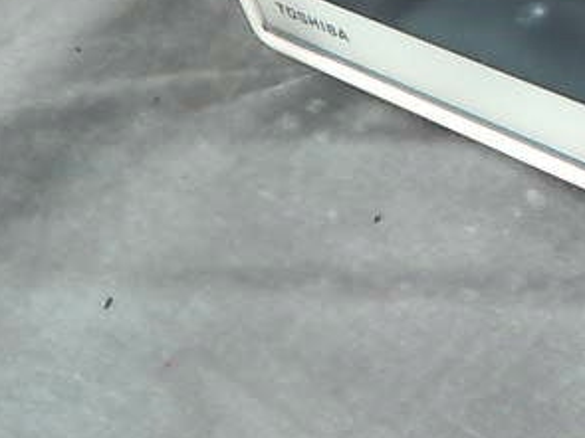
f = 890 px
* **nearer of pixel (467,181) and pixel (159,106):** pixel (467,181)
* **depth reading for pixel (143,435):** 358 mm
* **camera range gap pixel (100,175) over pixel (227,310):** 70 mm
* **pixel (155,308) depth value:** 394 mm
